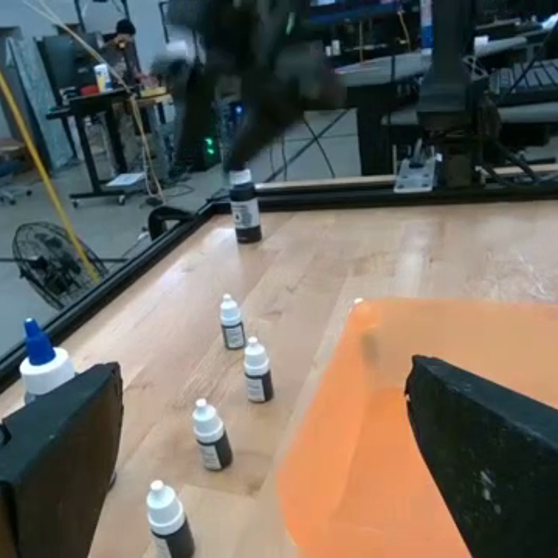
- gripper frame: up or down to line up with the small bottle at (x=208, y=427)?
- down
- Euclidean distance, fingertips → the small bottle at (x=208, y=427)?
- 0.202 m
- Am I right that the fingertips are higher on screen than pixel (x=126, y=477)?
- yes
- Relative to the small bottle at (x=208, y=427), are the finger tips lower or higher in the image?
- higher
